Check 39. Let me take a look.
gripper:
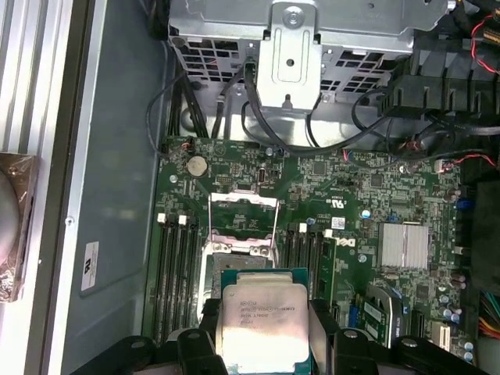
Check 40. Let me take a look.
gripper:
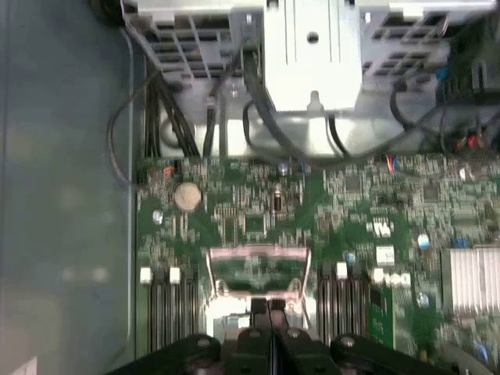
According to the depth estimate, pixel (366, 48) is 197 mm from the camera.
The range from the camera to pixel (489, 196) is 229 mm.
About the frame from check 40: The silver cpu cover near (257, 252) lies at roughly 227 mm from the camera.
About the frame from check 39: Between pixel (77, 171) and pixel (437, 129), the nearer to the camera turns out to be pixel (77, 171).
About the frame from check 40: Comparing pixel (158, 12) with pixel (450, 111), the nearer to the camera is pixel (158, 12).
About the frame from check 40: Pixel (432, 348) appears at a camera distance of 223 mm.
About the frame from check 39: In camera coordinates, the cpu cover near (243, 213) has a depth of 311 mm.
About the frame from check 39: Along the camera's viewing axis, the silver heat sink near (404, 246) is 296 mm out.
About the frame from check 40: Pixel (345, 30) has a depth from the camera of 154 mm.
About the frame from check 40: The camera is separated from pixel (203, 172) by 233 mm.
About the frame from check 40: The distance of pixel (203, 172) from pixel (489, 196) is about 214 mm.
